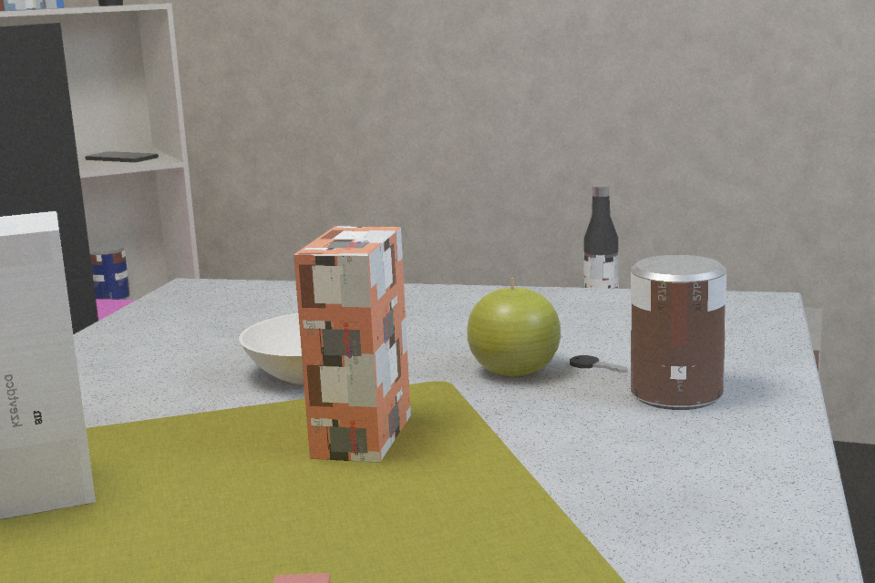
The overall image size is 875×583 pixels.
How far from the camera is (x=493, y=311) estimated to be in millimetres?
943

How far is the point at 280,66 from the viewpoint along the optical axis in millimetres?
3276

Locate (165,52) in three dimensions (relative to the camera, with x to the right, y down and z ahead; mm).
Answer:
(-534, -470, 2194)

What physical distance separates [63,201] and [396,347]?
26.27 inches

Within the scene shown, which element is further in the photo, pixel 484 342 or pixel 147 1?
pixel 147 1

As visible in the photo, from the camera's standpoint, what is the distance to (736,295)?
118.8 centimetres

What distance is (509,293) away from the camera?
955 millimetres

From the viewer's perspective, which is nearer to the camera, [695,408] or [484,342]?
[695,408]

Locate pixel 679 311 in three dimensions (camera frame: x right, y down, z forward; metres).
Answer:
(0.185, 0.016, 0.856)

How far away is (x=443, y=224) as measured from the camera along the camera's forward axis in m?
3.235

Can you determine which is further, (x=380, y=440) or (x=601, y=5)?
(x=601, y=5)

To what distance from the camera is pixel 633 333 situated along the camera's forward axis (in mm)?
893

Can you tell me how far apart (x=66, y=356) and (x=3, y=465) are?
0.275 feet

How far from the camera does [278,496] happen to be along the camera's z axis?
0.761m

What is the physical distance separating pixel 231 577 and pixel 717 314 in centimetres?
42.5

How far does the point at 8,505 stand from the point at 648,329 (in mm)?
481

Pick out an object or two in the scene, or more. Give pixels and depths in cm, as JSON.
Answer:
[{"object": "key", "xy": [594, 363], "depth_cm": 98.7}, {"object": "box", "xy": [353, 342], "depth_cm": 78.6}]

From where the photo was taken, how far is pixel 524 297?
3.113 feet
